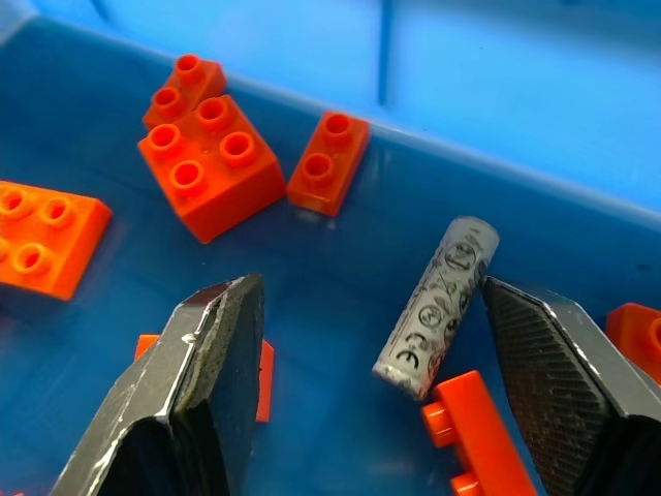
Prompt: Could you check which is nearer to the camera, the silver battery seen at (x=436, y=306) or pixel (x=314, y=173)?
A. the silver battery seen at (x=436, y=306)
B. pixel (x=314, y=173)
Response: A

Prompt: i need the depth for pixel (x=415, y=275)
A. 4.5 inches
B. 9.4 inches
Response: A

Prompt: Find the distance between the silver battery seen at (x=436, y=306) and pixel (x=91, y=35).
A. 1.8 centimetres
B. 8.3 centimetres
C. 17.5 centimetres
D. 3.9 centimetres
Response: C

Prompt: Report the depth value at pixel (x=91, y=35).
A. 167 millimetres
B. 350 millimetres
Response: A

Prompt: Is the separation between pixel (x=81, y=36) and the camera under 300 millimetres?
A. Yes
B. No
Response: A

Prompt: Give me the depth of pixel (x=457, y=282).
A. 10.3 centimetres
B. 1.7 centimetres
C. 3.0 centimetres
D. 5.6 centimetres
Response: A

